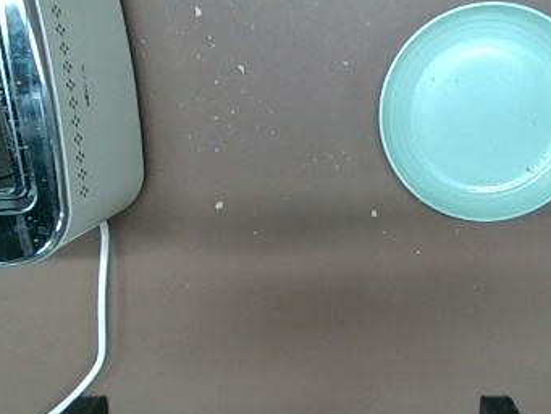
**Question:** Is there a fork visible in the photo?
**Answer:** No, there is not.

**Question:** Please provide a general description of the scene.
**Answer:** A brownish surface is seen from above, with pale crumbs scattered across it. A light-coloured appliance with a shiny top, which resembles a toaster, stands at the left with a white cord, and a pale green plate lies at the upper right. Two dark gripper tips are visible along the bottom edge.

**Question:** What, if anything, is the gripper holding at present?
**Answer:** Nothing; it appears empty.

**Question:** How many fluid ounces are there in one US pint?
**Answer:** There are 16 US fluid ounces in one US pint.

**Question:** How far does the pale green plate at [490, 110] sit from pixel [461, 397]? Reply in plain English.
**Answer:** About 29.3 cm.

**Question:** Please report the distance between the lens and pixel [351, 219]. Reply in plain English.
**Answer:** Pixel [351, 219] sits about 60.9 cm away.

